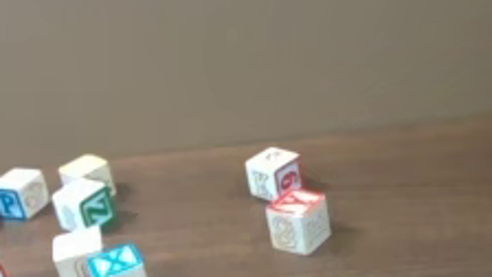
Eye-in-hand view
Q: Which side of the horse cube at (299, 214), left or right, should a spoon go if it must sit between the horse cube at (299, 214) and the pale cube at (73, 245) in the picture?
A: Left
Q: A lid slides in horizontally and hides the horse cube at (299, 214) only after hiding the pale cube at (73, 245). From which side of the image does it enter: left or right?
A: Left
